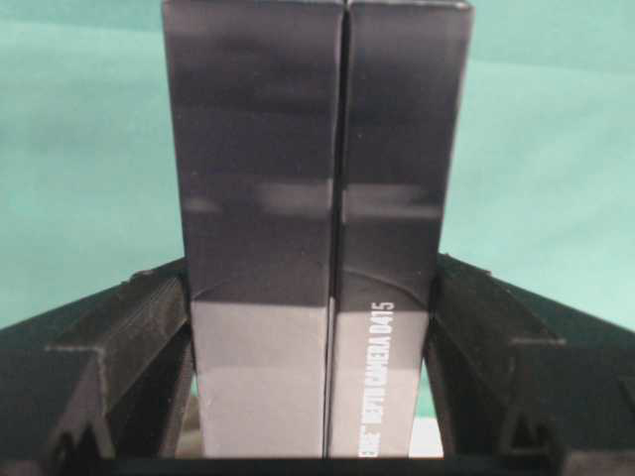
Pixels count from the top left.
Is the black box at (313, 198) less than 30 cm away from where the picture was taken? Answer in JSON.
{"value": true}
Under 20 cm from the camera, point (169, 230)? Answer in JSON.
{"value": false}
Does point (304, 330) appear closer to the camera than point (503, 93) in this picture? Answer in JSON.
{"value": true}
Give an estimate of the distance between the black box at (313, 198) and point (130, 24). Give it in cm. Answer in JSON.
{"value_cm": 27.5}
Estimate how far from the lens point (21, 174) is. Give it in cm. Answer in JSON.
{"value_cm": 38.6}
